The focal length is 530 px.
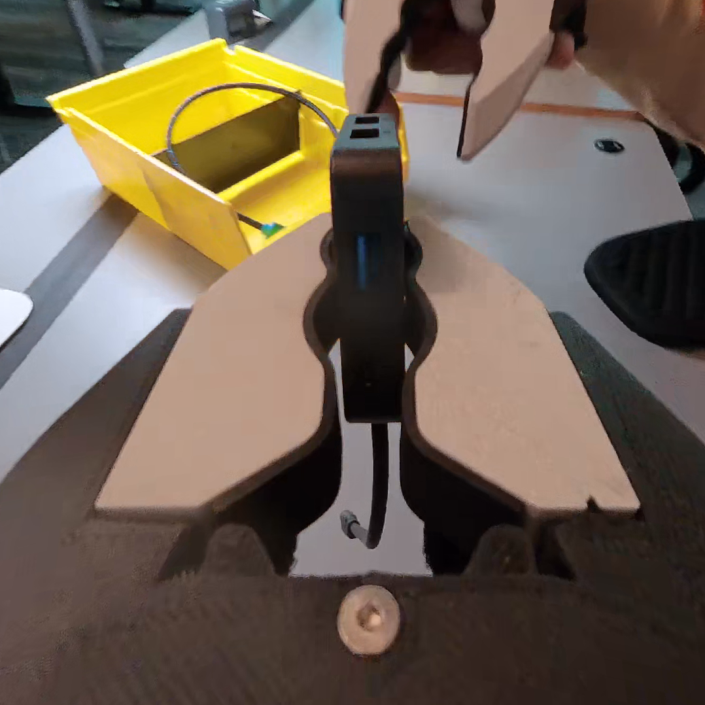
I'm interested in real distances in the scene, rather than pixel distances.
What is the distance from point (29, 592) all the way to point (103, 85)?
0.592m

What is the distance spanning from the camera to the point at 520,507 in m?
0.067

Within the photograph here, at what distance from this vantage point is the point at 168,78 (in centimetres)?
56.1

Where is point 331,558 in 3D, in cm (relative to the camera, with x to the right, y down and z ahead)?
(-1.1, 11.4, 33.2)

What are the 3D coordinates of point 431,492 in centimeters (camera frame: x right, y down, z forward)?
(1.1, 1.8, 7.6)

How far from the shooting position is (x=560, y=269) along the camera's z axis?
47.0 centimetres

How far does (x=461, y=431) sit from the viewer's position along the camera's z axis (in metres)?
0.076

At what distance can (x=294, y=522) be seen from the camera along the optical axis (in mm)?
80

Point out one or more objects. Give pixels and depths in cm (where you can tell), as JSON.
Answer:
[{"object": "yellow bin", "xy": [125, 127]}, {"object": "thin cable", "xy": [232, 85]}, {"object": "black switch", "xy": [367, 175], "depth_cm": 8.9}, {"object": "black chair armrest", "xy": [696, 277], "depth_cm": 43.0}, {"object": "short black lead", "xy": [378, 481], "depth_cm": 17.7}, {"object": "grey table", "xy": [526, 195], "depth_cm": 54.0}]

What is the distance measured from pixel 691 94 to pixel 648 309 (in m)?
0.165

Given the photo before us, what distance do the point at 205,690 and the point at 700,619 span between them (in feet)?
0.159

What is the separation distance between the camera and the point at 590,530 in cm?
6.5

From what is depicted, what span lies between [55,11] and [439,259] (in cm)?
393.9

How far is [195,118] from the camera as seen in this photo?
60.8cm

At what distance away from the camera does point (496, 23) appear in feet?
0.579
